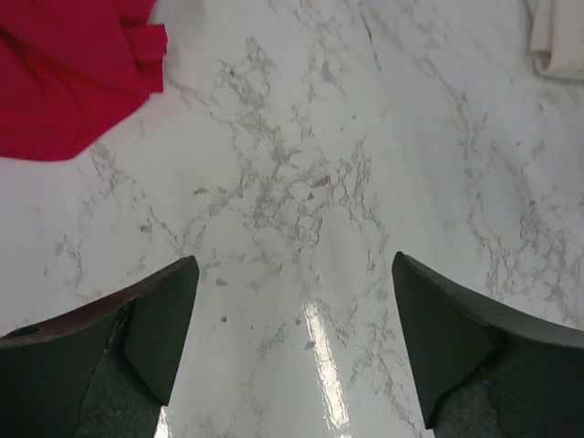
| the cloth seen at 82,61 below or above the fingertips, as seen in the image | above |
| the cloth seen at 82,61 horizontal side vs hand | left |
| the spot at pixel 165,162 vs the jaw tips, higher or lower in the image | higher |
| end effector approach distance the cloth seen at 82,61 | 206 mm |
